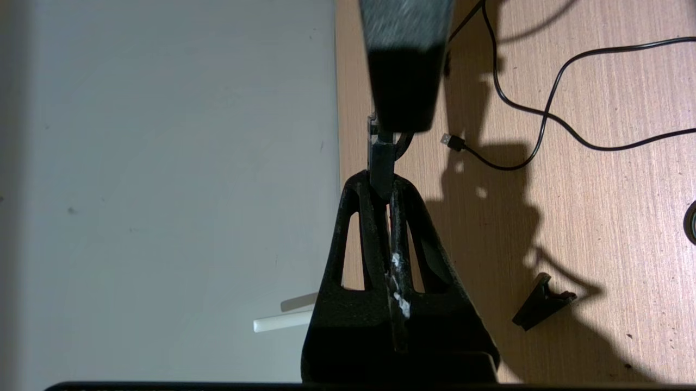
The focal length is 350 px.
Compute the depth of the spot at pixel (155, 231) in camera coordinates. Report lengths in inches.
The spot at pixel (155, 231) sits about 16.1 in away.

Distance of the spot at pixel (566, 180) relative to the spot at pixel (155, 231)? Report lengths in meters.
My estimate is 0.453 m.

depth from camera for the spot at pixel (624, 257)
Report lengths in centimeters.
Depth: 32.1 cm.

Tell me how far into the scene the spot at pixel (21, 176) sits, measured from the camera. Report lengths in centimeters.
About 33.4 cm.

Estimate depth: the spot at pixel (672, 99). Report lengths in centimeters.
Around 30.2 cm.

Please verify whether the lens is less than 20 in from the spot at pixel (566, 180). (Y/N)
Y

